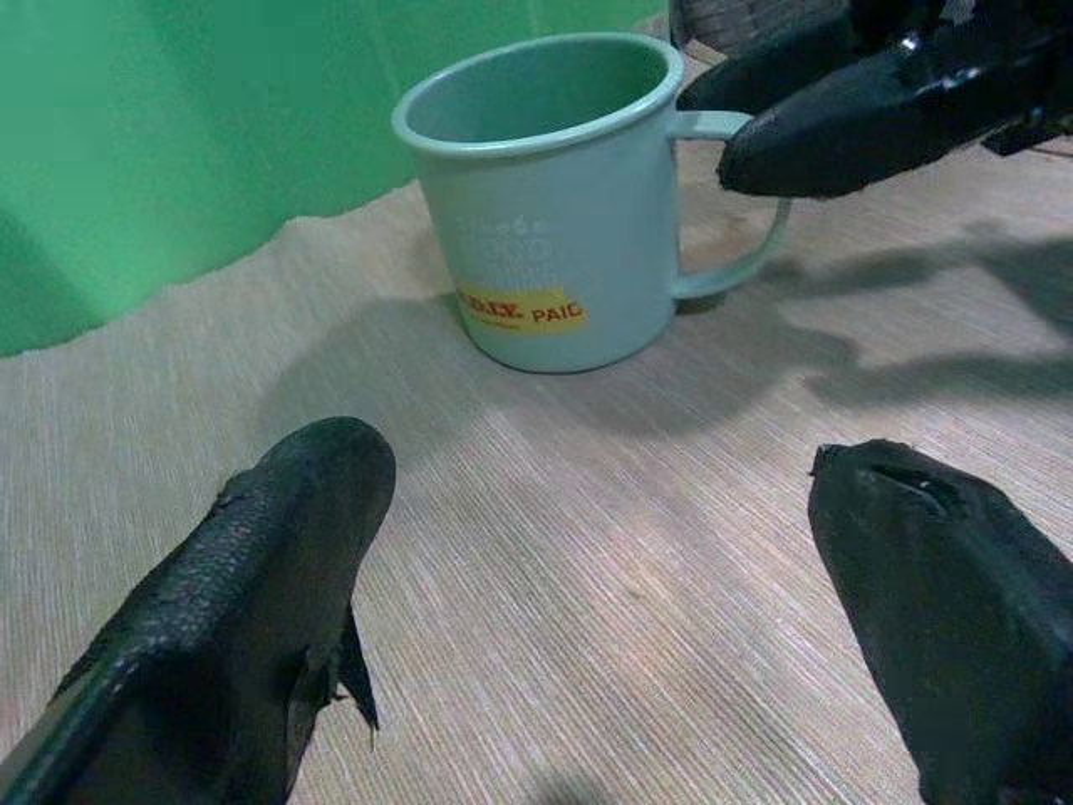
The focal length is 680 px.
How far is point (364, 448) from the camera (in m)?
0.09
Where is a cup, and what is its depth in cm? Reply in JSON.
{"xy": [542, 138], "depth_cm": 16.9}
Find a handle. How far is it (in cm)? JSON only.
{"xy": [688, 124], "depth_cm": 18.5}
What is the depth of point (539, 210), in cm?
18.2
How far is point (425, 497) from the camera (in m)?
0.20
